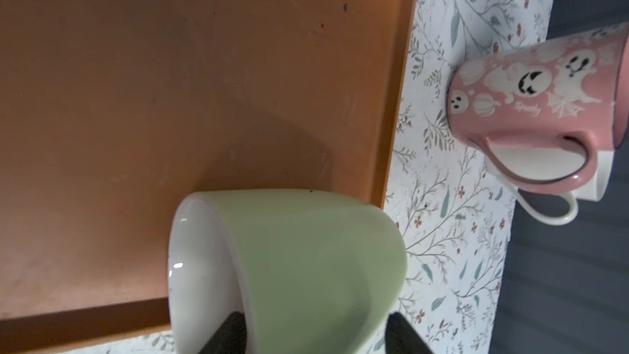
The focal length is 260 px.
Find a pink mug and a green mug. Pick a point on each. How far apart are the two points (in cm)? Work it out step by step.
Pink mug: pixel (538, 103), depth ≈ 21.1 cm
Green mug: pixel (296, 258), depth ≈ 8.3 cm
Gap in the image plane ≈ 20.2 cm
Depth gap = 21.1 - 8.3 = 12.8 cm
Total distance = √(gap in the image plane² + depth gap²) = √(20.2² + 12.8²) = 23.9 cm
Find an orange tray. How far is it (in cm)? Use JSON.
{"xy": [159, 76], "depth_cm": 11.9}
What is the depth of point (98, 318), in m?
0.113
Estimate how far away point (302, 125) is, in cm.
16.5
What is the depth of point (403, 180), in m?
0.238
